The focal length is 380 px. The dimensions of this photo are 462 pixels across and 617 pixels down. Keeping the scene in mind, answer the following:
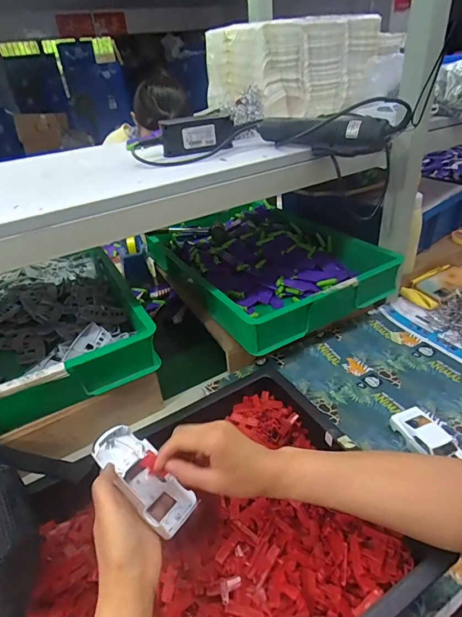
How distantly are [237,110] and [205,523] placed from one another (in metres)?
0.658

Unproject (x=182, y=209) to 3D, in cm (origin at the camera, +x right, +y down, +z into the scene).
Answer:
(-6.6, -13.6, 51.6)

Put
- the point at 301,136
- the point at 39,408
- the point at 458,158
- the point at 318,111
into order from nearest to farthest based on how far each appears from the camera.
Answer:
the point at 39,408 < the point at 301,136 < the point at 318,111 < the point at 458,158

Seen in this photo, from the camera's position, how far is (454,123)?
0.720 metres

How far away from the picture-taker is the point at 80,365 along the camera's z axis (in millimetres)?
510

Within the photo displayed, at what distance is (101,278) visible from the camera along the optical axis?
823 mm

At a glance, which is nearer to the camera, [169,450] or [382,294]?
[169,450]

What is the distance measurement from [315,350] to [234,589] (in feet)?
1.400

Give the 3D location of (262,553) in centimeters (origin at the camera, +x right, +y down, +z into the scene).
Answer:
(3.5, 27.4, 42.0)

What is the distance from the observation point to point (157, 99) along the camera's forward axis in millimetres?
1118

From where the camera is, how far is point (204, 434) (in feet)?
1.303

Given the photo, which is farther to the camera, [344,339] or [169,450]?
[344,339]

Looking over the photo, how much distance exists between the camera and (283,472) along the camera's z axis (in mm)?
389

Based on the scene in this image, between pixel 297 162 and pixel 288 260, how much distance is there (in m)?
0.278

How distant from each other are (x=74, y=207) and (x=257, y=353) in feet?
1.174

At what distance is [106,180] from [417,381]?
0.598m

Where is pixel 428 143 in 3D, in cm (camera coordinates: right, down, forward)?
(37.7, -31.6, 71.9)

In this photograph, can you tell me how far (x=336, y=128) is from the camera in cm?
53.8

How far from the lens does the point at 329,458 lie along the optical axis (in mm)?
400

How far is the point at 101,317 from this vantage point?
663mm

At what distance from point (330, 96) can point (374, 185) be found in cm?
28.0

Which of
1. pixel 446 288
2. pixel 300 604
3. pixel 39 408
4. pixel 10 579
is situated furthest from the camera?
pixel 446 288

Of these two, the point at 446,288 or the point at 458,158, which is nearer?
the point at 446,288
